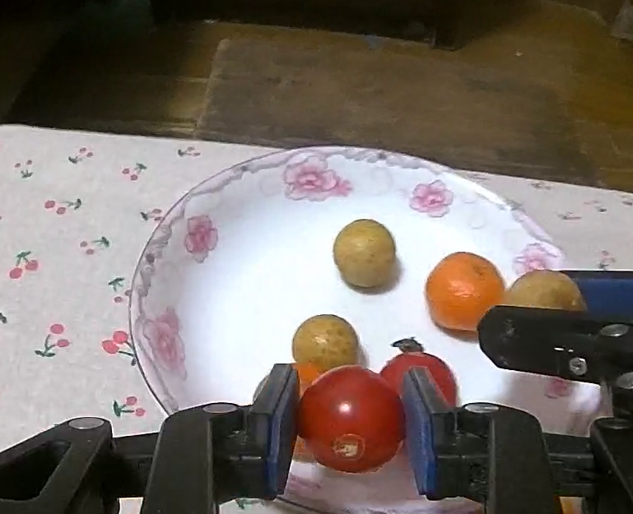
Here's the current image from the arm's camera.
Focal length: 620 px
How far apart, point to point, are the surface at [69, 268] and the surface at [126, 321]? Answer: approximately 1.7 inches
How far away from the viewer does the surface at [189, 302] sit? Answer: approximately 9.5 inches
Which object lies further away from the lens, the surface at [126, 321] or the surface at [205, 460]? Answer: the surface at [126, 321]
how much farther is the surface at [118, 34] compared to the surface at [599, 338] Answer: approximately 29.5 inches
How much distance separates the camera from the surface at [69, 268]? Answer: approximately 10.4 inches
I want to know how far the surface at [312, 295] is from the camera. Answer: approximately 10.4 inches
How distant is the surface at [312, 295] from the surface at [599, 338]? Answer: approximately 5.8 inches
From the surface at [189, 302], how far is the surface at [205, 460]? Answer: approximately 6.2 inches
